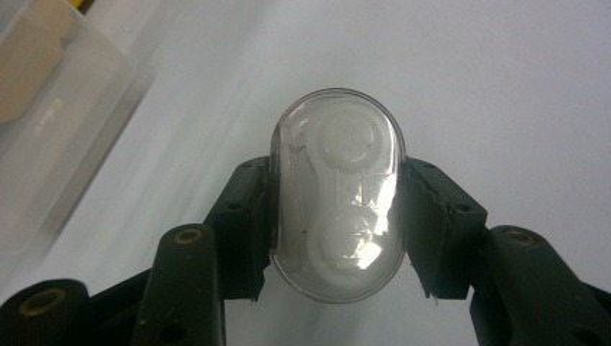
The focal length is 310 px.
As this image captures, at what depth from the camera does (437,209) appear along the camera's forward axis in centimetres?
7.7

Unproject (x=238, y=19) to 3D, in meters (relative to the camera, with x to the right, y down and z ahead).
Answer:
(-0.043, -0.099, 0.202)

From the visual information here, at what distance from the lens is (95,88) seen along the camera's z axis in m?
0.20

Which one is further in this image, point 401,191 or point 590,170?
point 590,170

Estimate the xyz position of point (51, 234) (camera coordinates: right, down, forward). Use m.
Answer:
(-0.146, 0.036, 0.178)

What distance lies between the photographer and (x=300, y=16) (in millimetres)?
197

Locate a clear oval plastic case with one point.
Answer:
[339,206]

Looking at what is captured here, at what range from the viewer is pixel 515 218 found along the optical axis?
15.2 cm

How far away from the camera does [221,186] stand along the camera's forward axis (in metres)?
0.17

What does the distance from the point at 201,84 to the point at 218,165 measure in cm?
5.5

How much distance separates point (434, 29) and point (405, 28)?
0.02 meters

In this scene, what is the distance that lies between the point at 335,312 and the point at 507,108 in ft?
0.46

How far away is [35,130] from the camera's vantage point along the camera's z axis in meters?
0.20

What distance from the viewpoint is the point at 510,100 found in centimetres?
16.7

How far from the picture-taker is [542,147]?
159 mm

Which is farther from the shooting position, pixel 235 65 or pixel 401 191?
pixel 235 65

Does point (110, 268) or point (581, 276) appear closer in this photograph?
point (581, 276)

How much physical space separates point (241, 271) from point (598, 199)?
17.4 centimetres
